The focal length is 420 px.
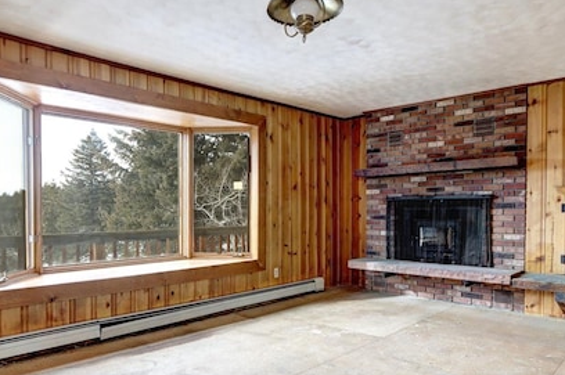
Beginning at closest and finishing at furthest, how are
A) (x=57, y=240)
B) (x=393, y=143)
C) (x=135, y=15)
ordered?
(x=135, y=15), (x=57, y=240), (x=393, y=143)

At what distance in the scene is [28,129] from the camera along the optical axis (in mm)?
3649

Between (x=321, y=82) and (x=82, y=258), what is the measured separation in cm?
301

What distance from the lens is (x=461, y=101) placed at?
5150mm

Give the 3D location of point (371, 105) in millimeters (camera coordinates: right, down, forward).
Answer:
(1157, -1061, 5582)

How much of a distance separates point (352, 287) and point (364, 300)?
2.89ft

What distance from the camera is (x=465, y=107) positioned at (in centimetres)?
512

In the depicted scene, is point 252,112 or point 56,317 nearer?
point 56,317

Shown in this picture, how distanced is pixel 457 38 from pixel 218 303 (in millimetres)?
3361

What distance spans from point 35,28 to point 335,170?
4.16 meters

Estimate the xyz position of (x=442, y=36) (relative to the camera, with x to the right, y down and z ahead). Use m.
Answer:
(1.22, -1.16, 3.33)

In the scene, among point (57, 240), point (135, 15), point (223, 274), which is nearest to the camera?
point (135, 15)

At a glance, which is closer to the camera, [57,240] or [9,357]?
[9,357]

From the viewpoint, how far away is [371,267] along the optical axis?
5304 millimetres

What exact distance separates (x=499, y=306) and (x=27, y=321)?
15.5ft

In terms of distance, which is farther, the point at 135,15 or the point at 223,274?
the point at 223,274

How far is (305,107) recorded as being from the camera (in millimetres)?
5537

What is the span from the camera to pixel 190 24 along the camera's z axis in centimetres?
300

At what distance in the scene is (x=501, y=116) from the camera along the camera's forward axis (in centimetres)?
489

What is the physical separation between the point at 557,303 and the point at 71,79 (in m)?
5.11

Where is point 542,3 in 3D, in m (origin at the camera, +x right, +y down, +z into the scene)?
(1.66, -1.18, 2.81)

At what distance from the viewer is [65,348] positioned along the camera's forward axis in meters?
3.32

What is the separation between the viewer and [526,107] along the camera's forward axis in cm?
473
